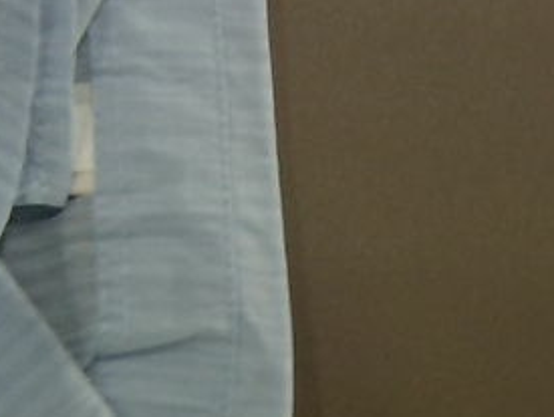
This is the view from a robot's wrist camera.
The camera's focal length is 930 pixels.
Operator: how far away is the point at (27,87) from the camera in this shot
Give it in centimetres. Just the number.
Robot: 20.6
Operator: Camera distance of the point at (540,129), in centimetres? Just the number.
Robot: 22.5
Operator: If you stretched a string from the point at (540,129) straight to the point at (73,216), how long would it be, in centimetres? Just the number.
Robot: 11.1
Operator: is the point at (156,399) further away than 30 centimeters from cam
Robot: no
Operator: What's the as-the-crow-flies distance from the point at (156,399) to the point at (198,41), in centimetres? Just the number.
Robot: 8.0
Operator: Looking at this photo, what's the depth of the point at (198,41), in centimetres? Just the number.
Robot: 21.5
Operator: Check whether the distance from the camera to the point at (73,216) is below 30 centimeters.
Robot: yes
